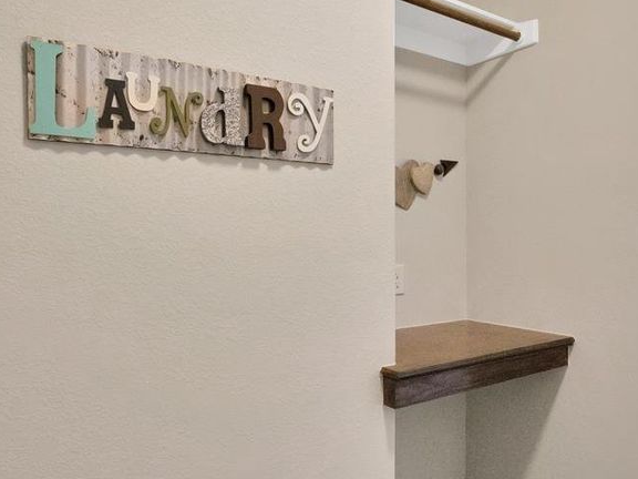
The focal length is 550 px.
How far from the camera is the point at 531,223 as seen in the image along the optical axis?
2090 millimetres

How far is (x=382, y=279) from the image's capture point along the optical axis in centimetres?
150

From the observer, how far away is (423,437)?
2.24m

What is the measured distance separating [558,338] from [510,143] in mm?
782

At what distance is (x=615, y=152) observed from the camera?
183 cm

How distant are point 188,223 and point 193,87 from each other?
297 mm

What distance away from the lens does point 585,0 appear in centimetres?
192

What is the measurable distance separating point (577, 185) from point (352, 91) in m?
0.99

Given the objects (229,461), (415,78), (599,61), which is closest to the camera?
(229,461)

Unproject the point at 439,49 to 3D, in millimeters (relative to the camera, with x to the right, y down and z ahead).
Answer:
(492, -771, 2244)

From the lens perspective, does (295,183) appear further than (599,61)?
No

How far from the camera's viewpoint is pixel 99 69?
1.12 meters

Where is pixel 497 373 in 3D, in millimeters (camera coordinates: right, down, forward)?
(587, 437, 1753)

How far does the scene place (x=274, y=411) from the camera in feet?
4.32

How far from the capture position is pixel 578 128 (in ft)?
6.35

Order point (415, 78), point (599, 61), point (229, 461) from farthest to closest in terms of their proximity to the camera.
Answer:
point (415, 78) > point (599, 61) > point (229, 461)

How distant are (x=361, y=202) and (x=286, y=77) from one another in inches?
14.5

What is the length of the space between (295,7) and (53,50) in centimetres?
57

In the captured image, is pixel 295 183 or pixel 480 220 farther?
pixel 480 220

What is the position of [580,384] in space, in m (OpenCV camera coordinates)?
(0.95, 0.53, 1.93)

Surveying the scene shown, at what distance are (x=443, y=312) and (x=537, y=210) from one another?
565 millimetres

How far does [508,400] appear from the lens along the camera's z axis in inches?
86.2
